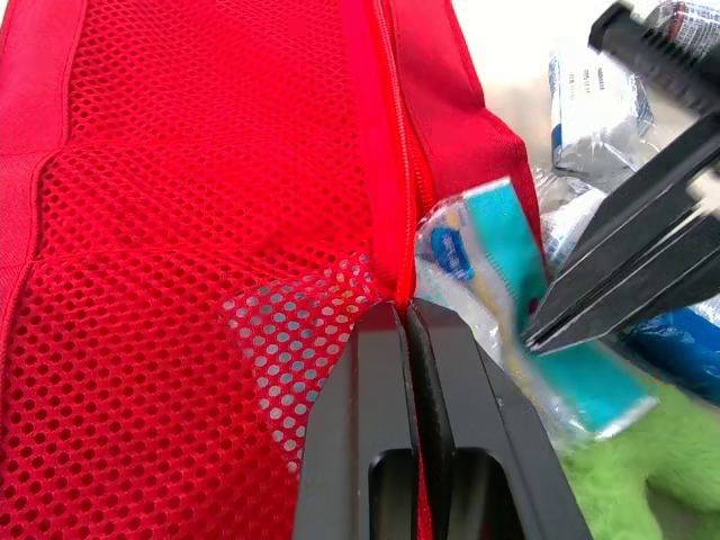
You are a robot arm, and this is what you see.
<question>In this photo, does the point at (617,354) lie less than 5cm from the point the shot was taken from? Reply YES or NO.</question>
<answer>NO</answer>
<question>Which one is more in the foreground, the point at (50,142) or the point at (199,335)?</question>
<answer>the point at (199,335)</answer>
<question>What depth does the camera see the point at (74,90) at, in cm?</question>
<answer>about 14.4cm</answer>
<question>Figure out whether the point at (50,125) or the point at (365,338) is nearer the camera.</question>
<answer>the point at (365,338)</answer>
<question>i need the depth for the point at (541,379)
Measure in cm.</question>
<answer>about 10.8cm</answer>
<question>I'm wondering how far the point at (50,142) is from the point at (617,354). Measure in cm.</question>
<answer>about 17.6cm</answer>
